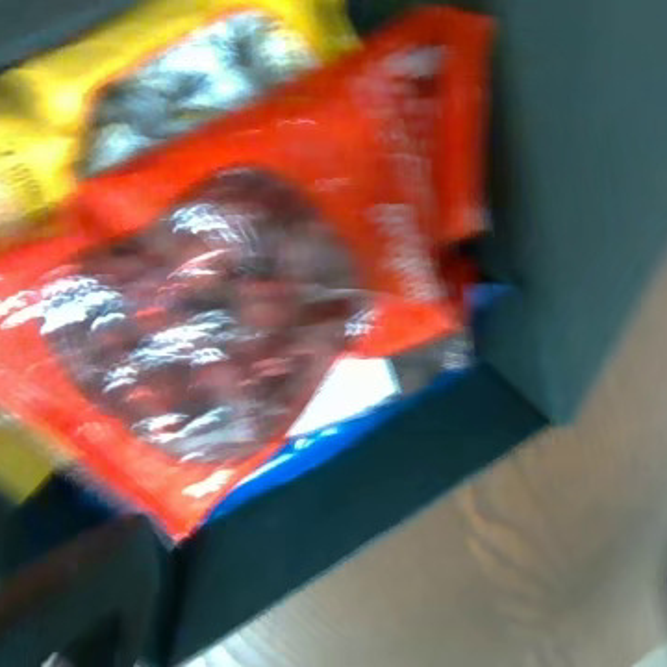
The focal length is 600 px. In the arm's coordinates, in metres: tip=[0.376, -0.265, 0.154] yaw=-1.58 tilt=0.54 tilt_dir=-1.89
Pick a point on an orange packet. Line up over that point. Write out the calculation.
Orange packet: pixel (238, 317)
Spot straight below the gripper: (255, 314)
Gap right in the image ≈ -0.004 m
Gap up in the image ≈ 0.000 m
Image right, in the arm's axes = (cos(yaw), sin(yaw)) = (cos(-1.58), sin(-1.58)) = (-0.009, -1.000)
Image up, in the arm's axes = (-sin(yaw), cos(yaw)) = (1.000, -0.009)
Move = gap right * image right + gap up * image up = -0.004 * (-0.009, -1.000) + 0.000 * (1.000, -0.009) = (0.000, 0.004) m
Target = tip + move = (0.376, -0.265) + (0.000, 0.004) = (0.376, -0.261) m
Length of the move = sqrt(0.000^2 + 0.004^2) = 0.004 m
Lined up before the move (within 0.02 m)? 0.004 < 0.02, so yes
